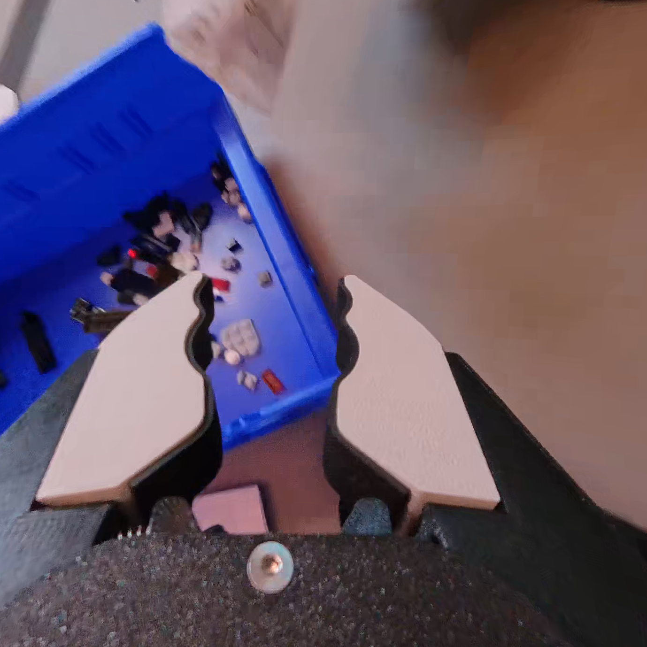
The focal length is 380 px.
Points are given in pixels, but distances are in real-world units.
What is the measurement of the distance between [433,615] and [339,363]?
0.218ft

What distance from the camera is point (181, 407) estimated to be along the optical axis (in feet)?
0.241

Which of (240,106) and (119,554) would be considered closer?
(119,554)

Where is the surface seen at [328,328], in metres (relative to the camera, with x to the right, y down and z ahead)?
(0.001, 0.002, 0.191)

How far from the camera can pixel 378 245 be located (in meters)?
0.251

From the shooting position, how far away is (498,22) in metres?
0.262

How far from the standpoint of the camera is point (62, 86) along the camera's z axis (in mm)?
186

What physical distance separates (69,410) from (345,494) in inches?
2.25

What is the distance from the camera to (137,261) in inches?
10.84

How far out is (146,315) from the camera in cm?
9.7

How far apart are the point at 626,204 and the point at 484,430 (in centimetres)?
22.5

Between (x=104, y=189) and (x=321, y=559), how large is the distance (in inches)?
11.30

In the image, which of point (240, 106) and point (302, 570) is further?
point (240, 106)

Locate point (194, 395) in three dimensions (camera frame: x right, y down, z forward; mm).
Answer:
(-27, 15, 77)

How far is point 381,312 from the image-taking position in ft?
0.358

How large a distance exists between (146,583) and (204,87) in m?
0.257

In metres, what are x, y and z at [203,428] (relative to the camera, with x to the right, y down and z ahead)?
(-0.023, 0.020, 0.070)

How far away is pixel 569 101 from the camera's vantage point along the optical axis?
247mm

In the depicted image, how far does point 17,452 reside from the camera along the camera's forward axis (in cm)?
6.1

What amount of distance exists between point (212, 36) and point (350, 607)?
0.572 ft
